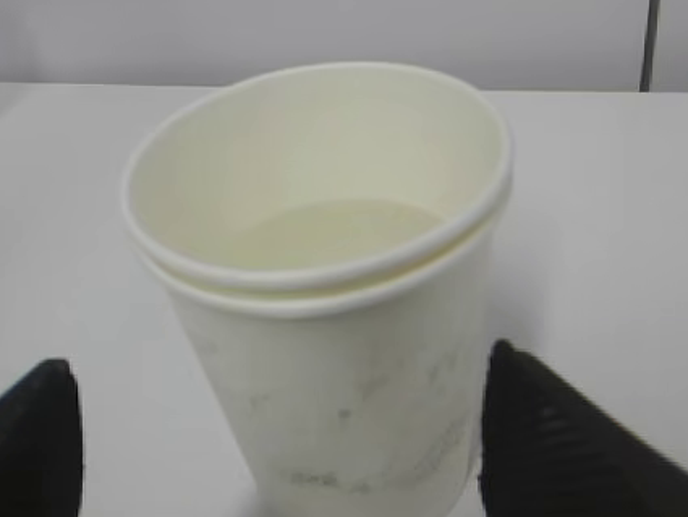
the paper cup near 326,294 distance to camera: 12 centimeters
the surface at 319,386 distance to camera: 14 centimeters
the surface at 84,38 distance to camera: 40 centimeters
the surface at 109,198 distance to camera: 31 centimeters
the surface at 217,179 distance to camera: 18 centimeters
